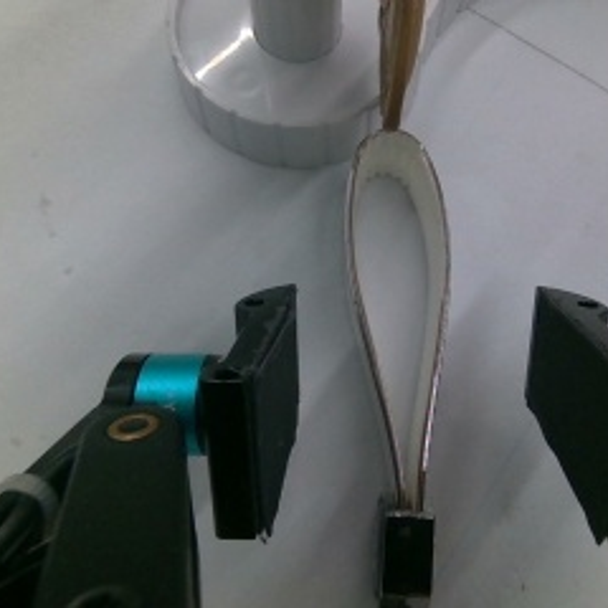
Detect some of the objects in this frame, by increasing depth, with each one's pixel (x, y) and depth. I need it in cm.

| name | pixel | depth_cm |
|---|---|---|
| white round stand | [279, 87] | 11.9 |
| metal strip loop | [386, 153] | 12.4 |

